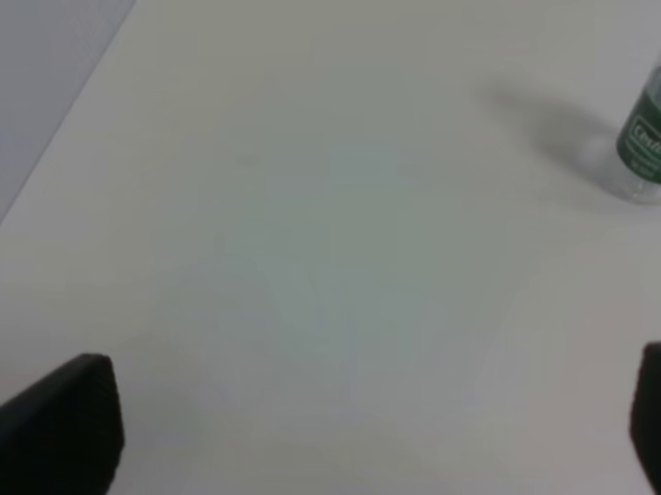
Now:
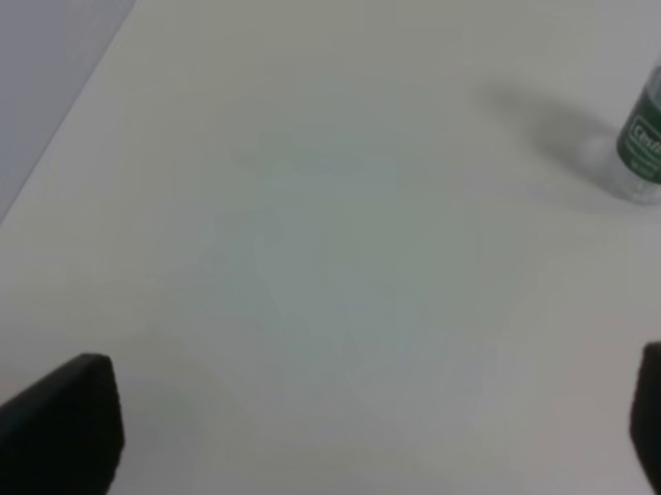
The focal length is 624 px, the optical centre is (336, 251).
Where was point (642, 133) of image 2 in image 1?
[642, 133]
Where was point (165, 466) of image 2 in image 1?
[165, 465]
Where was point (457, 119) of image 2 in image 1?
[457, 119]
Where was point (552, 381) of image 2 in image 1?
[552, 380]
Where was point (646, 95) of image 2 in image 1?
[646, 95]
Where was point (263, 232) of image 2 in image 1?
[263, 232]
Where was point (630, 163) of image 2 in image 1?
[630, 163]
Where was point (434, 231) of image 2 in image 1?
[434, 231]
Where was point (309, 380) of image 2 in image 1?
[309, 379]
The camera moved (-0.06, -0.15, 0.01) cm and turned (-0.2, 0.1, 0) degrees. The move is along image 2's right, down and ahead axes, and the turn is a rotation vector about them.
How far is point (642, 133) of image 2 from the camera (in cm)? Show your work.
Same point in image 1: (642, 133)
Lens distortion: small
Without the rotation = (642, 133) rotated by (0.2, -0.1, 0) degrees = (641, 131)
Shift in y = 131 - 133 = -2 px, too small to triangulate
Estimated depth ≈ 40.6 cm
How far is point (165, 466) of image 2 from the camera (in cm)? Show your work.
Same point in image 1: (165, 465)
Lens distortion: small
Without the rotation = (165, 465) rotated by (0.2, -0.1, 0) degrees = (164, 463)
Shift in y = 463 - 466 = -3 px, too small to triangulate
Estimated depth ≈ 33.1 cm
